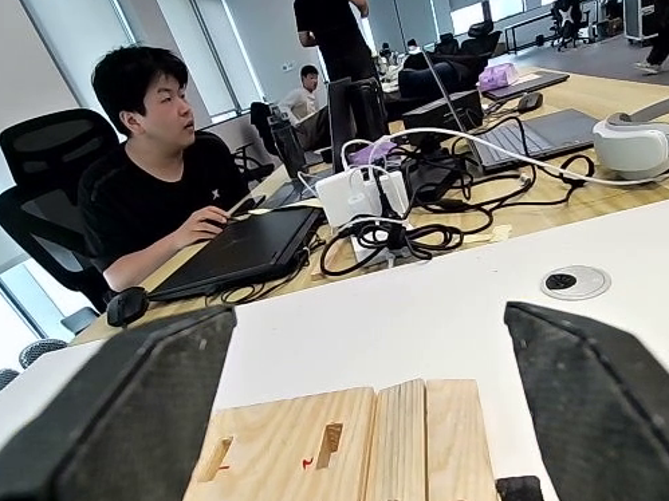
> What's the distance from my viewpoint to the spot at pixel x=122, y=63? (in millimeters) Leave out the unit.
1032
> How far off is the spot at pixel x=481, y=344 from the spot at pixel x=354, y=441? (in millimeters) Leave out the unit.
141
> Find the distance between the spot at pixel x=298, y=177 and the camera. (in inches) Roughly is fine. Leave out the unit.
53
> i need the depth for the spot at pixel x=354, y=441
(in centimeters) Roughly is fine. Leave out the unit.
25
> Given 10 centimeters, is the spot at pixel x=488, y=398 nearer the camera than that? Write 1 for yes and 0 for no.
0
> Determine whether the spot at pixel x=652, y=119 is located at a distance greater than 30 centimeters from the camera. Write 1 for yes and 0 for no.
1
